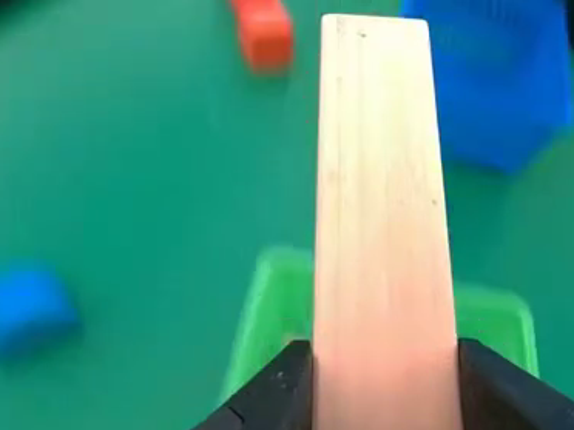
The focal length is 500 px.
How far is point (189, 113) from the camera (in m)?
0.318
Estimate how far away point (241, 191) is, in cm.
29.0
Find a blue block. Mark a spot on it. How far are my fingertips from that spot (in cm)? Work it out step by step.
Where the fingertips would meet: pixel (380, 368), depth ≈ 11.0 cm
Blue block: pixel (27, 310), depth ≈ 21.0 cm
Forward = object depth − fingertip depth = 21.0 − 11.0 = 10.0 cm
Right of the fingertips ≈ -14.0 cm
Down from the fingertips ≈ -0.7 cm
Straight-line distance = √(forward² + right² + down²) = √(10.0² + (-14.0)² + (-0.7)²) = 17.2 cm
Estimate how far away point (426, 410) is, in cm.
9.3
